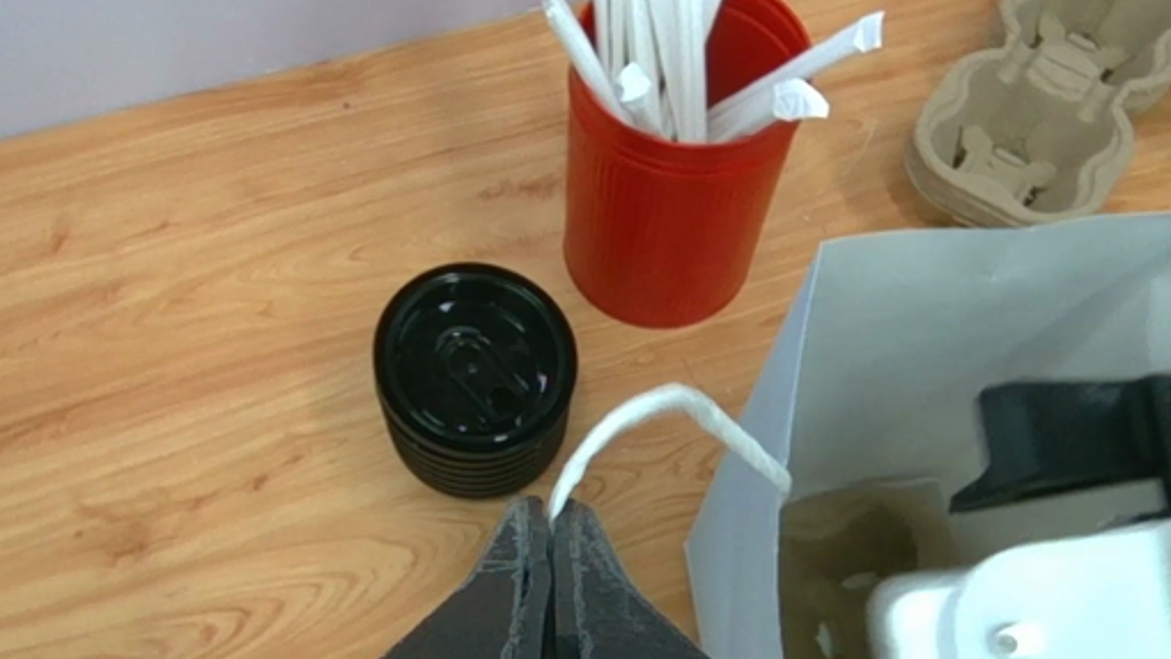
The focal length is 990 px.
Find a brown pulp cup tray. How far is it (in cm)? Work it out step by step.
Location: (1020, 143)
Endpoints: (985, 49), (1133, 138)
Size in the image = sqrt((1133 - 985)^2 + (138 - 49)^2) = 173 px
Real size: about 9.1 cm
Depth = focal length * real size / size in the image = 990 * 9.1 / 173 = 52.1 cm
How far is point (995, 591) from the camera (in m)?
0.153
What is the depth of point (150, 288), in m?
0.551
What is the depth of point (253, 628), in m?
0.473
